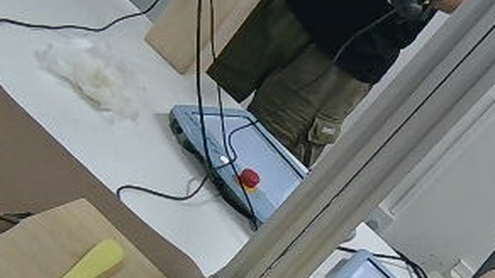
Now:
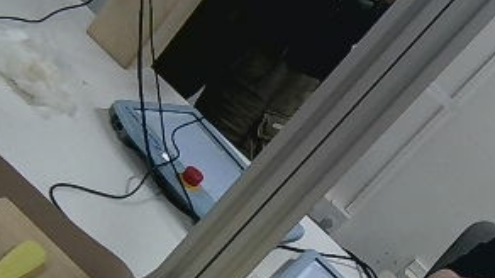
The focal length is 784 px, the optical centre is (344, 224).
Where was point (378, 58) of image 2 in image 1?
[441, 62]
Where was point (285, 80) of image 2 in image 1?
[336, 85]
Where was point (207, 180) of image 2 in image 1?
[263, 182]
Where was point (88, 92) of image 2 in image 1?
[149, 97]
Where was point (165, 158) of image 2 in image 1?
[224, 160]
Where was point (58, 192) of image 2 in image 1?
[125, 194]
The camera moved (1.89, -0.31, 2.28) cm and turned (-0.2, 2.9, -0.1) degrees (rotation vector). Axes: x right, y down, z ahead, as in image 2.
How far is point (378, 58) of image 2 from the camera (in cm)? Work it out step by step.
Same point in image 1: (441, 62)
Lens distortion: small
Without the rotation = (441, 62) rotated by (0.2, -2.9, 0.1) degrees = (401, 60)
Parallax in x = 401 − 378 = 23 px
Pixels from centre = 401 − 344 = 57 px
Depth = (focal length × move right − pixels from centre × move ahead) ÷ parallax = (784 × 1.89 − 57 × 2.28) ÷ 23 = (1481.76 − 129.96) ÷ 23 = 1351.8 ÷ 23 = 58.8 cm
